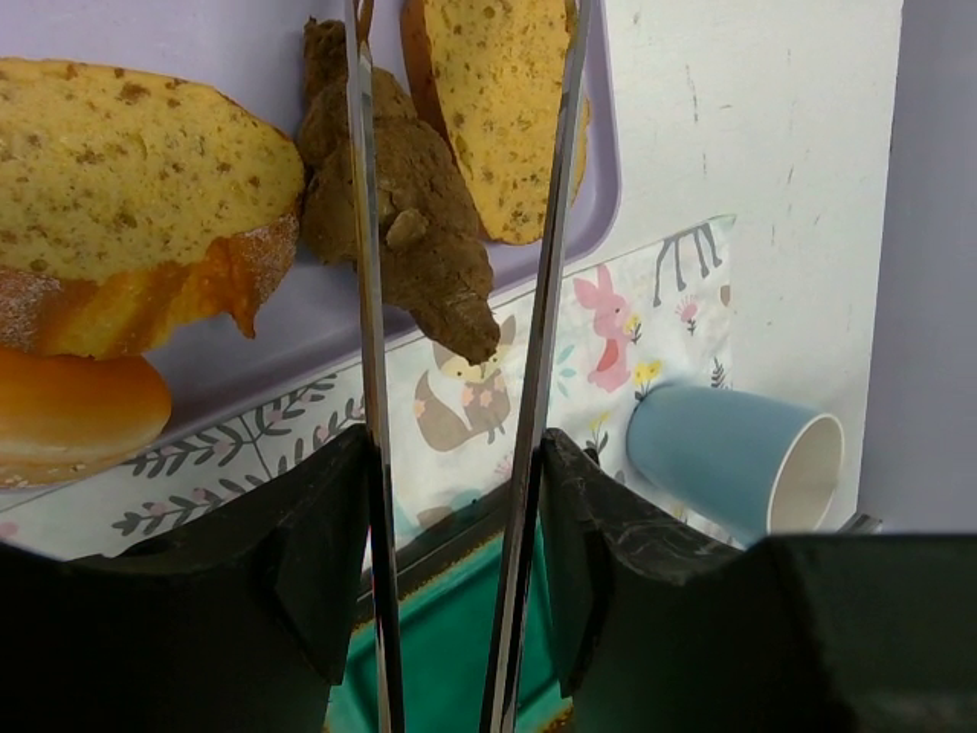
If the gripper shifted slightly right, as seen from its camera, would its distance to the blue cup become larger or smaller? Smaller
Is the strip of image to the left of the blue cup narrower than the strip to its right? No
